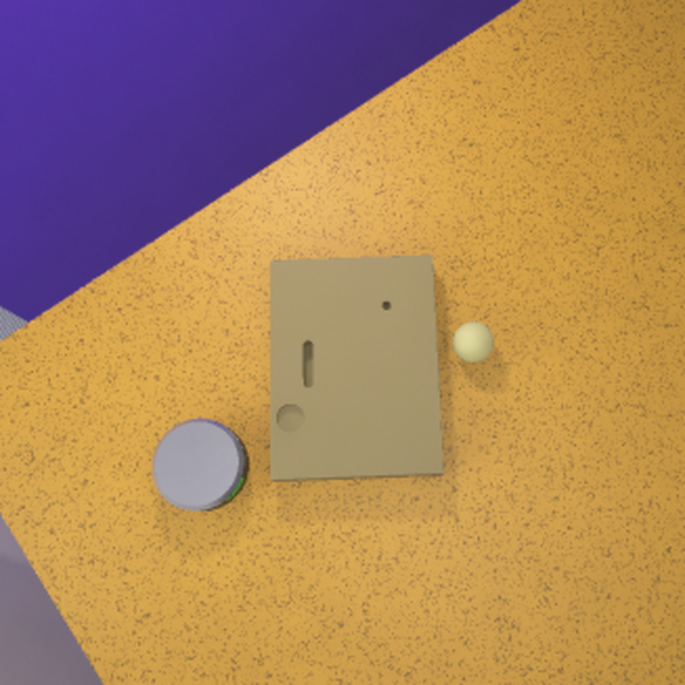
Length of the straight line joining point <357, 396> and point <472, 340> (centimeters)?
12.1
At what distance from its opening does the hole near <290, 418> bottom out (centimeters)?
0.6
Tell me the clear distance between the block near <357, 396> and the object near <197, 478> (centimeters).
2.4
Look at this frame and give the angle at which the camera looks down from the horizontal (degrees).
75
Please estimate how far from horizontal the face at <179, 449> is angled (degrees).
0
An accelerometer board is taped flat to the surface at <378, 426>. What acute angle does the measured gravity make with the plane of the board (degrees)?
90
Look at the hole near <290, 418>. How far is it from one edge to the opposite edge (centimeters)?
2.7
